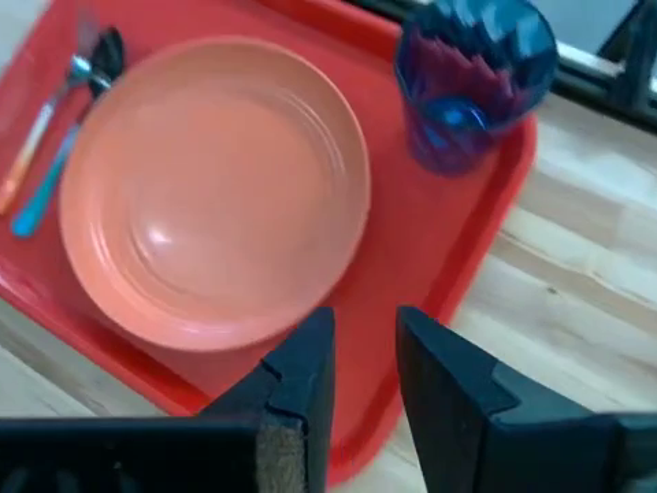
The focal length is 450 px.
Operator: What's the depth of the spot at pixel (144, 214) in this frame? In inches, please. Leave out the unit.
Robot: 14.9
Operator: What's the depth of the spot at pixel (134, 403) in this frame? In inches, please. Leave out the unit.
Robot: 14.2
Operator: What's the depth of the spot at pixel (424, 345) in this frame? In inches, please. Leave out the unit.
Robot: 3.3
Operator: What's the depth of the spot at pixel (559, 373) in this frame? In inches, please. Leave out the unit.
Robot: 12.7
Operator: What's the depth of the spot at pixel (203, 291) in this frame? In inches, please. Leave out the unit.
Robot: 14.3
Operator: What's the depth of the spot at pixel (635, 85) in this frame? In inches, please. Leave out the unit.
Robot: 12.6
